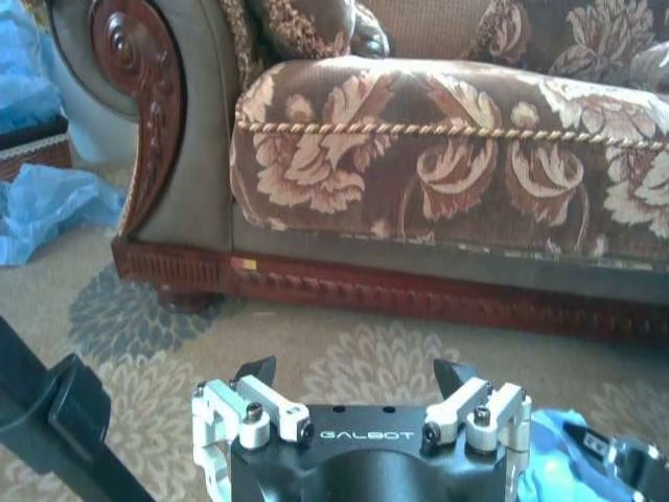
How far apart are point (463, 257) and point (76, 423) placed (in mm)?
705

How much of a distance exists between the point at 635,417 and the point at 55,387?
1.03 m

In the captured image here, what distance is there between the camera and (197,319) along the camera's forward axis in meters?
0.85

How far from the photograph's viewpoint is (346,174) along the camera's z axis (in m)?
0.59

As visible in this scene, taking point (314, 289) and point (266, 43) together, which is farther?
point (314, 289)

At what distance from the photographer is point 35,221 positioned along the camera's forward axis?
3.090 ft

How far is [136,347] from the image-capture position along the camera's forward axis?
0.77 metres

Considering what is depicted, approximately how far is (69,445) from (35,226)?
41.38 inches

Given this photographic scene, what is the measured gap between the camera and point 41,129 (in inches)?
39.76

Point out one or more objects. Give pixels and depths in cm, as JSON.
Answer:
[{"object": "garbage bag", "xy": [564, 461], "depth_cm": 35.5}]

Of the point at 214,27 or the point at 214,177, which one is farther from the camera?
the point at 214,177

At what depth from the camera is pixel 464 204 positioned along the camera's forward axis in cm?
60.0

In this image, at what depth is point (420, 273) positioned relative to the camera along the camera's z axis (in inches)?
30.21

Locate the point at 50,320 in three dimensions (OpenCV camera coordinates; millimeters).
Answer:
(-687, 117, 801)

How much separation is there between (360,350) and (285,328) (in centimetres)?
19.0

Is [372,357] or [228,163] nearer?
[228,163]

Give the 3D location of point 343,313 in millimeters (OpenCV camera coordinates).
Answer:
(10, 116, 904)

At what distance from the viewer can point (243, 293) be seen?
79.1 cm
